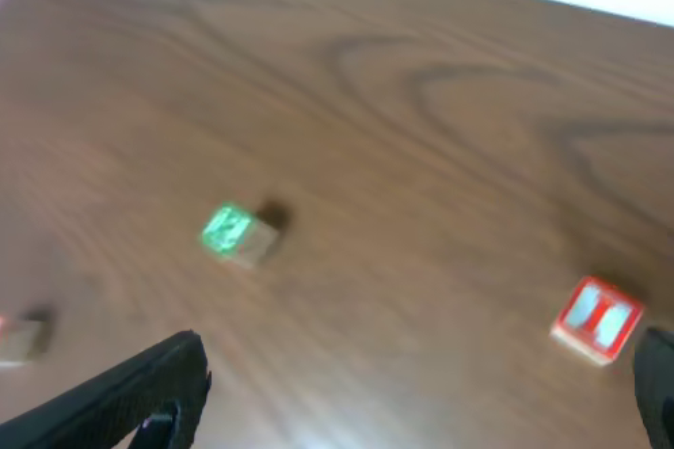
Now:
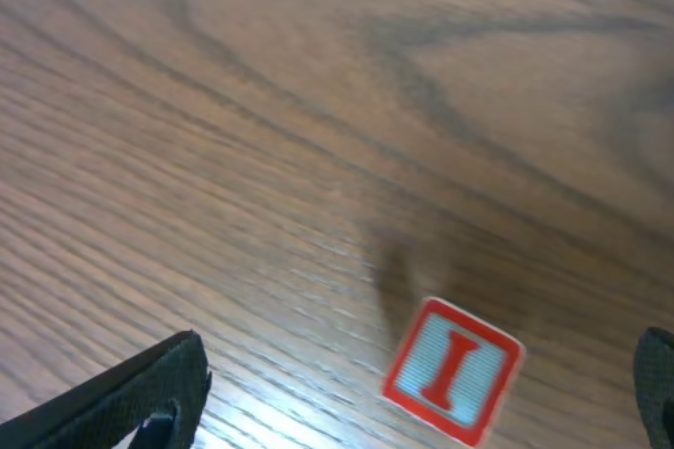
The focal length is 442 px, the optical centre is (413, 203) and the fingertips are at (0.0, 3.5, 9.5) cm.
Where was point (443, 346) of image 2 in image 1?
[594, 302]
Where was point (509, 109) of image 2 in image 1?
[635, 179]
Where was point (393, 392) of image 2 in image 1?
[564, 324]
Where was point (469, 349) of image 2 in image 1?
[610, 306]
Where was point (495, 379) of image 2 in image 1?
[625, 324]
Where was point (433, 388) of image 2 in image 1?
[587, 325]
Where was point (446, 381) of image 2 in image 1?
[595, 322]
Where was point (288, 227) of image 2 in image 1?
[488, 235]
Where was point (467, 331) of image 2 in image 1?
[609, 296]
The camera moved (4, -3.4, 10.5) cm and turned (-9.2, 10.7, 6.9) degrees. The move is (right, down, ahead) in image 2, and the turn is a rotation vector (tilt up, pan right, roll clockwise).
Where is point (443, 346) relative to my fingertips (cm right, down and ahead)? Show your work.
In image 1: (594, 302)
Lens distortion: small
With the camera's turn undone = (594, 302) rotated by (9.2, -10.7, -6.9) degrees = (507, 210)
Parallax in y = 210 - 346 = -136 px
Pixels from centre = 210 - 203 = 7 px
Depth = (focal length * move down - pixels from centre * move ahead) / parallax = (442 * (-3.4) - 7 * 10.5) / (-136) = (-1502.8 - 73.5) / (-136) = -1576.3 / (-136) = 11.6 cm
Right of the camera = (x - centre x) * depth / focal length = (443 - 413) * 11.6 / 442 = 0.8 cm
Down from the camera = (y - centre y) * depth / focal length = (346 - 203) * 11.6 / 442 = 3.8 cm
Offset = (right, down, depth) - fingertips = (0.8, 3.8, 11.6) - (0.0, 3.5, 9.5) = (0.8, 0.3, 2.1) cm
Would the fingertips close on that exact spot? no
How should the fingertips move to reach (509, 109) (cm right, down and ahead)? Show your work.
In image 1: (635, 179)
Lens distortion: small, but the point shifts too little to triangulate reliably
Depth ~ 16.3 cm
Right of the camera = (x - centre x) * depth / focal length = (509 - 413) * 16.3 / 442 = 3.5 cm
Down from the camera = (y - centre y) * depth / focal length = (109 - 203) * 16.3 / 442 = -3.5 cm
Offset = (right, down, depth) - fingertips = (3.5, -3.5, 16.3) - (0.0, 3.5, 9.5) = (3.5, -7.0, 6.8) cm
Would the fingertips close on that exact spot? no
